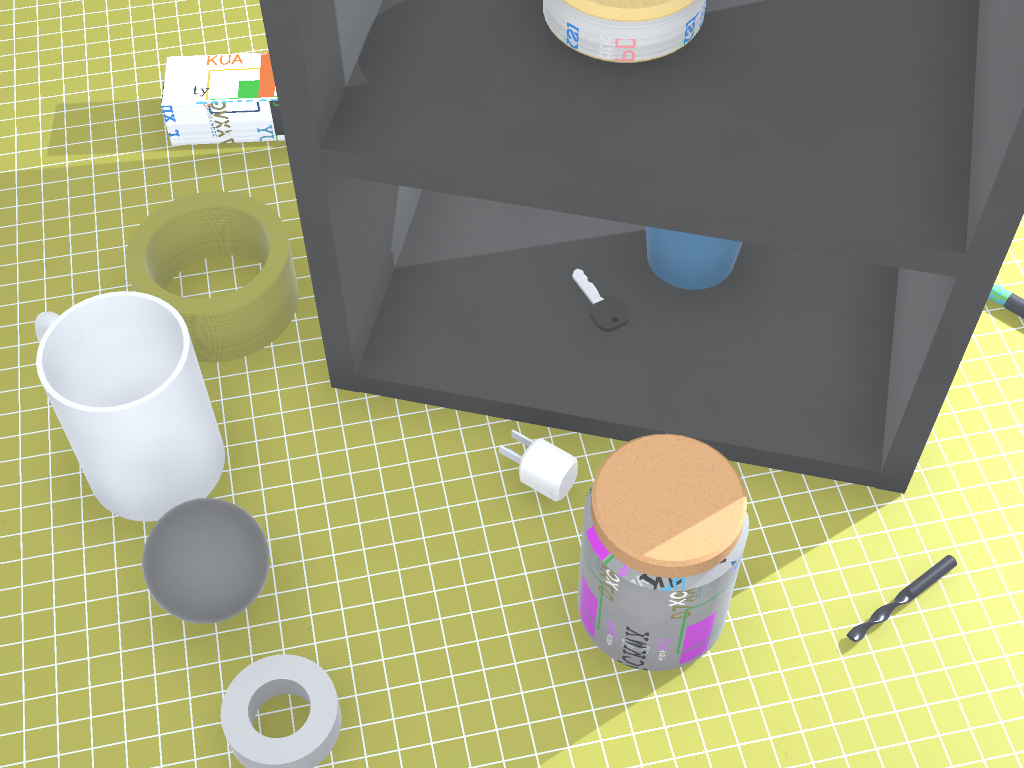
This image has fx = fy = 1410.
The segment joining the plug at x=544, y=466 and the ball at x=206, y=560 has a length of 19 centimetres.
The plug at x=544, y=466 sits 79 centimetres from the camera.
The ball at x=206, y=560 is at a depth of 72 centimetres.
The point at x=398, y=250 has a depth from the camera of 90 centimetres.
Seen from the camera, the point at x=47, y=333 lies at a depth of 75 centimetres.
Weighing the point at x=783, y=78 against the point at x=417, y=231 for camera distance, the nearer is the point at x=783, y=78.
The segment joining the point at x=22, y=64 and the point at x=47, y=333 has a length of 37 centimetres.
